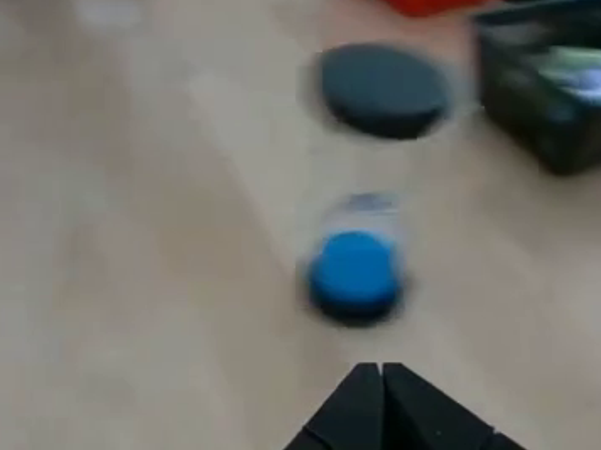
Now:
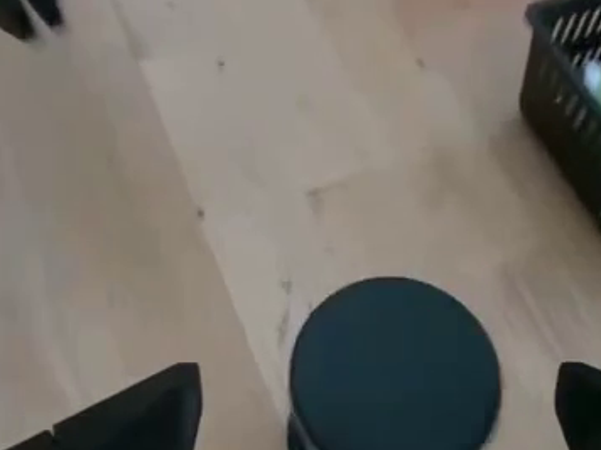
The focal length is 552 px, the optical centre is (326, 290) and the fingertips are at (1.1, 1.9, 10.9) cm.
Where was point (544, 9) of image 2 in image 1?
[484, 16]
